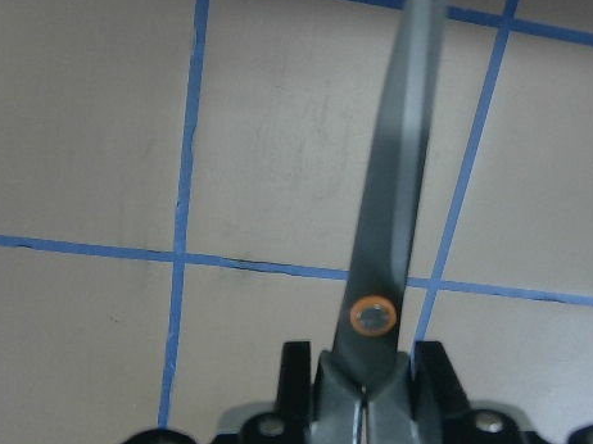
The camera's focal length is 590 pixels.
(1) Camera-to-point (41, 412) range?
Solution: 56.1 cm
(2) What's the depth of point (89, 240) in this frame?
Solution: 50.4 cm
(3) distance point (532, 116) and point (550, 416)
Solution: 32.4 cm
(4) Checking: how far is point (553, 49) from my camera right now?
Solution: 47.7 cm
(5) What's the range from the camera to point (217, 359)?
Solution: 55.4 cm
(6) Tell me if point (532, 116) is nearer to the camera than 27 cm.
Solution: no
